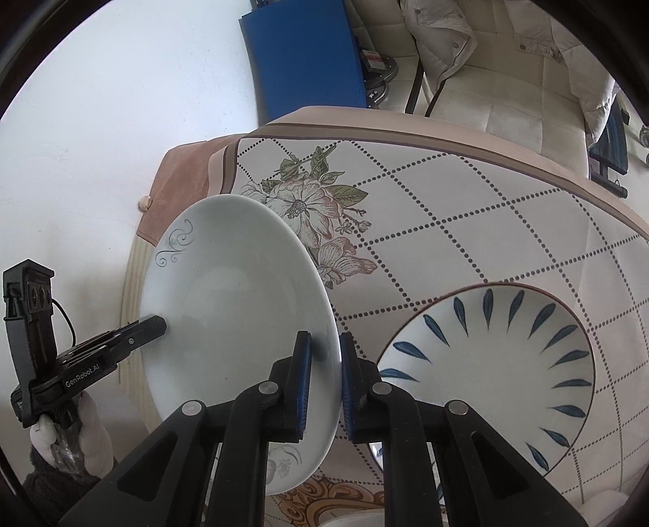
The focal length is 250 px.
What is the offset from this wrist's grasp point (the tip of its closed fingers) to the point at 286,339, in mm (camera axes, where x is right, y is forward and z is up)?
(-22, 10, -1)

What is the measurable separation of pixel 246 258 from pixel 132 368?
2.016ft

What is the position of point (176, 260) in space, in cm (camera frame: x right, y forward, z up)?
(-11.4, 17.2, 1.2)

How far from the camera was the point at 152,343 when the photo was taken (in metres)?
0.189

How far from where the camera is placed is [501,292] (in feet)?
0.426

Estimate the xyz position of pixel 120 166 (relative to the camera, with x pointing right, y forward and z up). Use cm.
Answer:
(-46.6, 39.5, 25.3)

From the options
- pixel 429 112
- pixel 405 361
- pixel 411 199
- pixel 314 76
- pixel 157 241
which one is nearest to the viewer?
pixel 405 361

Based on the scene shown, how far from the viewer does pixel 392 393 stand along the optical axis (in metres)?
0.072

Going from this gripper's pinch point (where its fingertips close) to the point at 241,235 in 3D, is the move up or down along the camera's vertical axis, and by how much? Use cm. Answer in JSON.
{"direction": "up", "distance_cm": 6.0}

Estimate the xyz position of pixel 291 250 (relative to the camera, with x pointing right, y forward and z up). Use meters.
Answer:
(-0.014, 0.117, 0.012)

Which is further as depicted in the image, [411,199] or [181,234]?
[411,199]

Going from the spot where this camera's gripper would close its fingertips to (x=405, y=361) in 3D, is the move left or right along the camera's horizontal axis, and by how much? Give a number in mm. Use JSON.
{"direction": "right", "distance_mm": 60}

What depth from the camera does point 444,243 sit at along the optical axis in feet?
0.570

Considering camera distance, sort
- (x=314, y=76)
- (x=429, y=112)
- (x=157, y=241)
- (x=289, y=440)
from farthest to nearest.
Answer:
1. (x=314, y=76)
2. (x=429, y=112)
3. (x=157, y=241)
4. (x=289, y=440)

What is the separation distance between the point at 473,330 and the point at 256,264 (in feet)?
0.515

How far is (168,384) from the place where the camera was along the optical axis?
179 mm

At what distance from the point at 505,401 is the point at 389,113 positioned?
0.909ft

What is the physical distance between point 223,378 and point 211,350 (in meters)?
0.023

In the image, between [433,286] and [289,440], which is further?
[433,286]

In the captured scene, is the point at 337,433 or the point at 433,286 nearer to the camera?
the point at 433,286

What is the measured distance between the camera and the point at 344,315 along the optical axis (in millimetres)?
210

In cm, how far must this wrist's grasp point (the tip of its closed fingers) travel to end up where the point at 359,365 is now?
4.1

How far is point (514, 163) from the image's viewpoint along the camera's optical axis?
145mm

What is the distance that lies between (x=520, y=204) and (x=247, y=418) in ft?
0.702

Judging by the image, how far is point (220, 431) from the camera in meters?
0.062

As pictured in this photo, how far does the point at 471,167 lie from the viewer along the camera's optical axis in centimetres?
16.3

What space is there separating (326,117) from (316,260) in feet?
0.526
